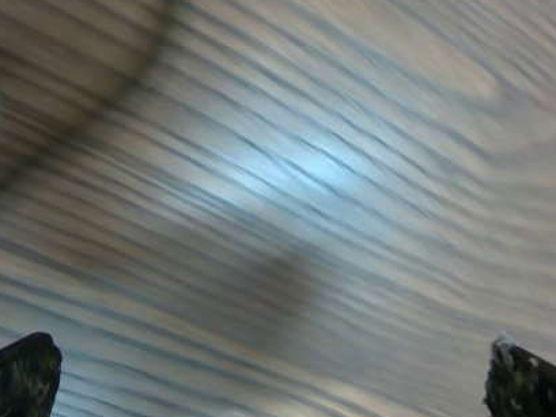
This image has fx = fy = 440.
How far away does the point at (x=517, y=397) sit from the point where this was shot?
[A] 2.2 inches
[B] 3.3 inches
[B] 3.3 inches
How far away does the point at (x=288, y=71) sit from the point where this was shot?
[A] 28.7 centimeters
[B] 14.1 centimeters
[B] 14.1 centimeters
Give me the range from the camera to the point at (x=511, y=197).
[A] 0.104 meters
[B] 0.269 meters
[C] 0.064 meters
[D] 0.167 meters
[D] 0.167 meters
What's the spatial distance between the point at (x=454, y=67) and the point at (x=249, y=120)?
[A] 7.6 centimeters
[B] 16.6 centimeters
[A] 7.6 centimeters
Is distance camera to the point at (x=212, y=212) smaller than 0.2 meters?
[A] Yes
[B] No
[A] Yes
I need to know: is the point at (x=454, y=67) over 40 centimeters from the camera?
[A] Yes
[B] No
[B] No
